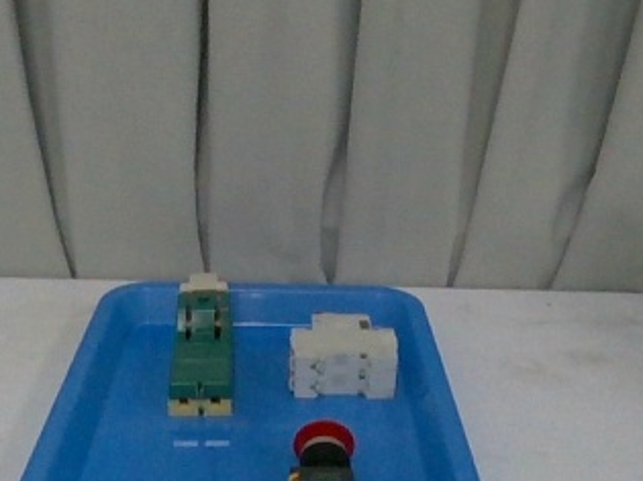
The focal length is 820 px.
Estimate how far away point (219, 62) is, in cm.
62.6
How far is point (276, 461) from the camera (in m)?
0.533
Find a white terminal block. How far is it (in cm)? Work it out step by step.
Pixel: (341, 353)
Endpoints: (290, 356), (397, 356)
Apparent size = 397 - 290 = 107 px
Real size ≈ 7.6 cm
Depth = focal length × real size / apparent size = 820 × 7.6 / 107 = 58.2 cm
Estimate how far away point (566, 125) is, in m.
0.665
